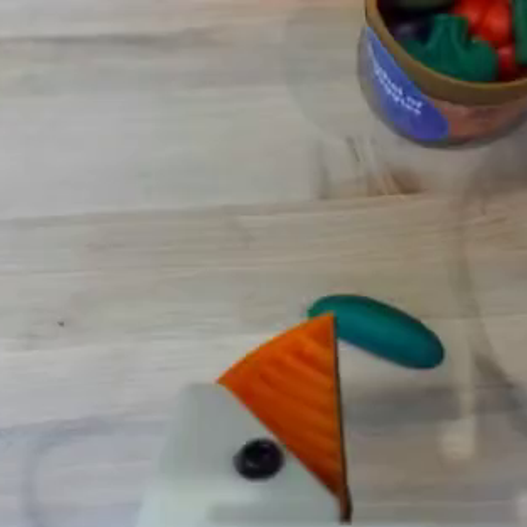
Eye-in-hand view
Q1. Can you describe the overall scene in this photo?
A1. A gripper with a ridged orange fingertip reaches over a pale wood-grain surface, close to a smooth teal-green oblong object. In the upper right corner, a round tub holds colourful toy-like pieces in red, green and dark shades.

Q2. Measured side to side, is the teal-green vegetable at pixel (376, 330) larger than 50 mm? (Y/N)
A2. N

Q3. In the real world, how long is the teal-green vegetable at pixel (376, 330) in mm? No need to be exact.
A3. About 90 mm.

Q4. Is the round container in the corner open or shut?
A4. Open

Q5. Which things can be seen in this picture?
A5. A pale wood-grain surface, a teal-green oblong object, a tub of colourful pieces, and part of a gripper with an orange tip.

